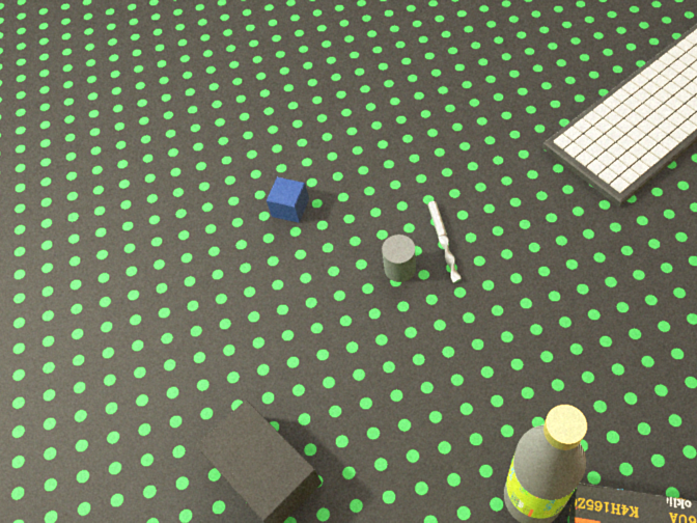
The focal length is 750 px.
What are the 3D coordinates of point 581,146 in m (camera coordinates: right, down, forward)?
(0.300, -0.148, 0.955)

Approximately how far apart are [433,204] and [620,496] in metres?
0.405

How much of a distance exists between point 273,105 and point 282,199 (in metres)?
0.197

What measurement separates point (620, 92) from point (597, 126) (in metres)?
0.068

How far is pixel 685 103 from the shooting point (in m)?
0.975

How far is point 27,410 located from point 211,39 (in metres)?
0.595

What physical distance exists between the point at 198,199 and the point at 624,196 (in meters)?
0.543

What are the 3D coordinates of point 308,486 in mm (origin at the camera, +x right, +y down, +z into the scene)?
(-40, 226, 759)

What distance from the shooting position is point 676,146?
941mm

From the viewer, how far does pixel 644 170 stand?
0.924 m

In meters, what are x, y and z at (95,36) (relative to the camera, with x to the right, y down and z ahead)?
(-0.388, -0.345, 1.173)

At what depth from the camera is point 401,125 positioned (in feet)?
3.356

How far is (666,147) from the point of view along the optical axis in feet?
3.084

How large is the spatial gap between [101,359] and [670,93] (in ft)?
2.623

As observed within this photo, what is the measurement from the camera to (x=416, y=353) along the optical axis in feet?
2.792

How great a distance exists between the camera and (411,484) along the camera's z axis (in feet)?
2.552

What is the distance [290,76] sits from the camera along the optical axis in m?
1.090

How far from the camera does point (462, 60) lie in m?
1.072
